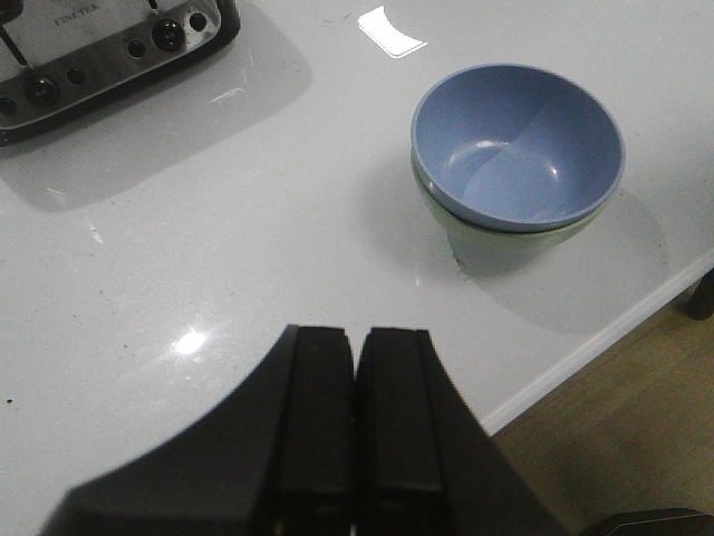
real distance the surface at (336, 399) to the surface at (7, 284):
41cm
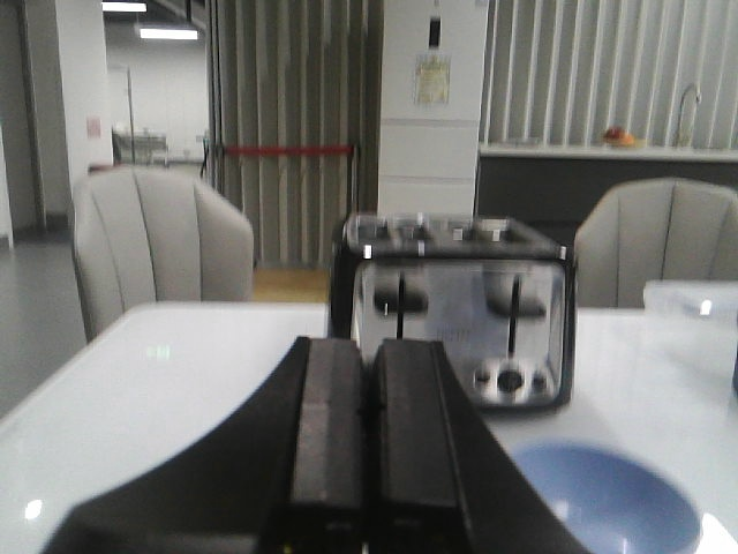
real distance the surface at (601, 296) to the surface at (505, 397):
122cm
